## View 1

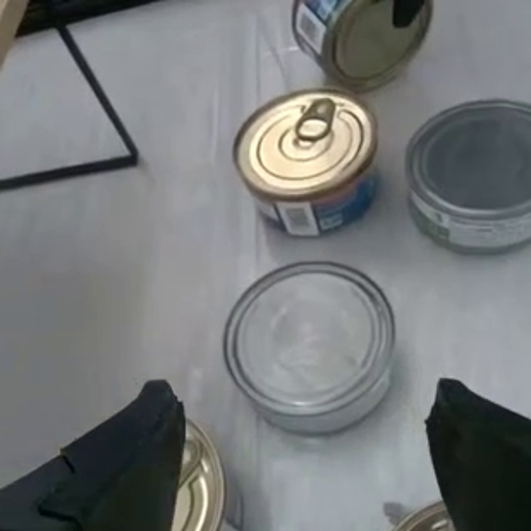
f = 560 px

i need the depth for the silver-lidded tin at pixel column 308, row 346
The image puts the silver-lidded tin at pixel column 308, row 346 at a depth of 273 mm.
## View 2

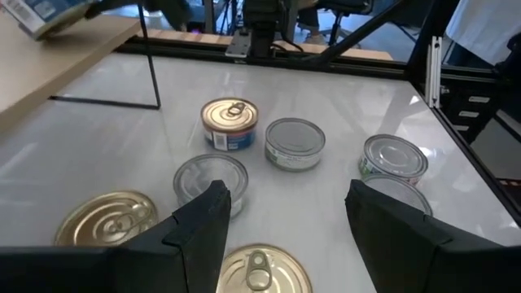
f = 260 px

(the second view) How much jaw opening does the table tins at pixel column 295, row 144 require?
To grasp the table tins at pixel column 295, row 144, the gripper must open about 83 mm.
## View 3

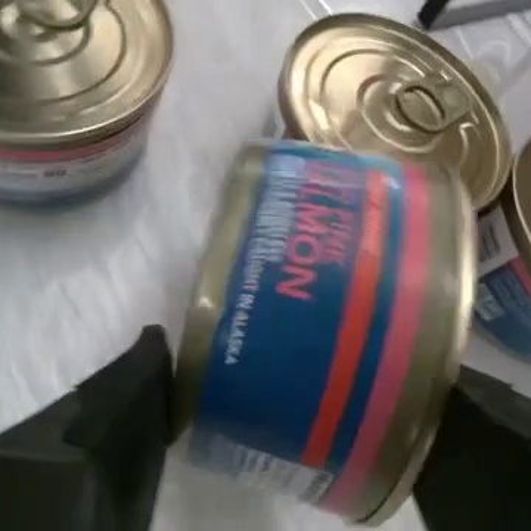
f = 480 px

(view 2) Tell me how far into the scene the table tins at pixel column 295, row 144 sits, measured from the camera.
The image puts the table tins at pixel column 295, row 144 at a depth of 369 mm.
